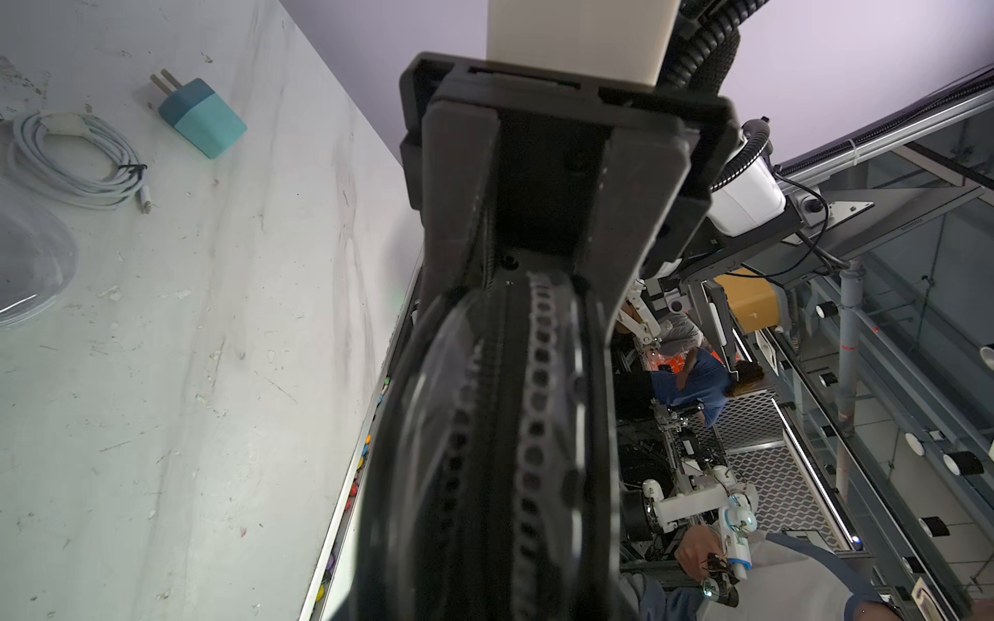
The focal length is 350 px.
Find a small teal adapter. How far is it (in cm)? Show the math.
Position in the image: (194, 108)
Endpoints: (174, 128), (212, 89)
Size in pixels = sqrt((212 - 174)^2 + (128 - 89)^2) = 54 px
Real size: about 4.4 cm
Distance = focal length * real size / size in pixels = 350 * 4.4 / 54 = 28.5 cm
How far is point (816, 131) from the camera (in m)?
0.589
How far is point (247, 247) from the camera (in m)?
0.309
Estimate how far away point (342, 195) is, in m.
0.444
